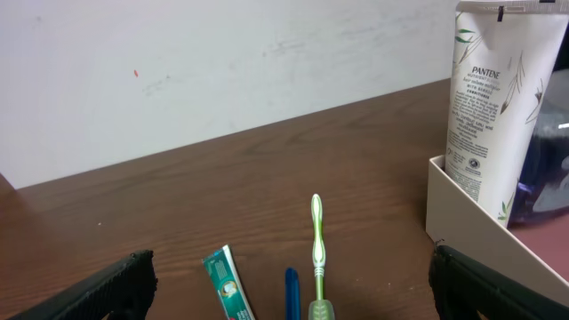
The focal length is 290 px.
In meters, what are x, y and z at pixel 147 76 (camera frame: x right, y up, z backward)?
(-0.267, 0.162, -0.548)

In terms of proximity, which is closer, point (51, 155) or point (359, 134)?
point (359, 134)

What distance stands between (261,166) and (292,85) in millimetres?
201

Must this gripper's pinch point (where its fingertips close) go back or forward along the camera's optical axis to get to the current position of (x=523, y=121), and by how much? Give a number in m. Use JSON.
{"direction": "forward", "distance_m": 0.078}

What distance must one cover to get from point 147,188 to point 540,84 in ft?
1.75

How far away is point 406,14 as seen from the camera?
552 mm

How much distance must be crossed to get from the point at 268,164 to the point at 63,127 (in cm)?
43.6

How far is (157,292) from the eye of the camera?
1.030 ft

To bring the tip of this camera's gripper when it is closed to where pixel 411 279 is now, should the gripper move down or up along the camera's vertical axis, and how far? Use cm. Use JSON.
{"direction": "down", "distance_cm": 7.5}

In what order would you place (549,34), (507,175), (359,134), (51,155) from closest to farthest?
1. (549,34)
2. (507,175)
3. (359,134)
4. (51,155)

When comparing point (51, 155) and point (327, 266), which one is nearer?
point (327, 266)

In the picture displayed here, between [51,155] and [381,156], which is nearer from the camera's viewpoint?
[381,156]

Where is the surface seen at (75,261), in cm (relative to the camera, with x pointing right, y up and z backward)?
(-28.7, -13.7, -38.7)

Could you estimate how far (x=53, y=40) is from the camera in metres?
0.50

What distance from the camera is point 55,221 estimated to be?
0.49 metres

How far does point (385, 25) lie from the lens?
0.56m

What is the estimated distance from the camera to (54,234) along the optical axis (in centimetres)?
45.4

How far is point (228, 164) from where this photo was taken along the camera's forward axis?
0.52 m

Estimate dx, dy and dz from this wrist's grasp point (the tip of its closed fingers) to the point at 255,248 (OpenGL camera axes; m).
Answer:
(-0.035, -0.069, -0.242)

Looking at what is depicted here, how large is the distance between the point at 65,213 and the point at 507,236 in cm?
61.8

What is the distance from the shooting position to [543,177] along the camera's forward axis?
213 mm

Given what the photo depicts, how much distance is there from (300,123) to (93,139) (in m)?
0.43

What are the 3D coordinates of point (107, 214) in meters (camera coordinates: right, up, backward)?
(-0.295, -0.089, -0.470)

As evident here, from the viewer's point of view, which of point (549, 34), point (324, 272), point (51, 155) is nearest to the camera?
point (549, 34)

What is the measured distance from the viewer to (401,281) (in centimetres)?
26.3

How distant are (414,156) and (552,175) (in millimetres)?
210

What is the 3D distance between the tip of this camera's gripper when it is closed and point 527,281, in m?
0.16
